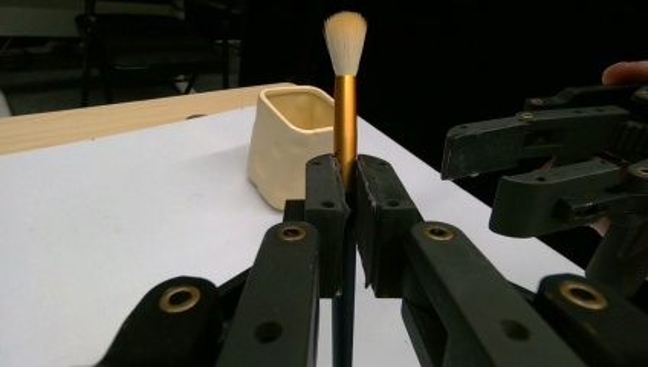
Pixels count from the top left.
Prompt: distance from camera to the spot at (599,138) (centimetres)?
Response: 15.9 centimetres

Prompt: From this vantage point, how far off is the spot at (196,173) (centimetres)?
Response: 37.6 centimetres

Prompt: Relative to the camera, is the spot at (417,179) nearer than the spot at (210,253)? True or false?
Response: False

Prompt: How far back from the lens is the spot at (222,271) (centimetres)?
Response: 29.2 centimetres

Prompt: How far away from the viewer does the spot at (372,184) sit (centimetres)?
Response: 8.5 centimetres

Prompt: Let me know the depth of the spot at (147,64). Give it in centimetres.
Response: 104.7 centimetres

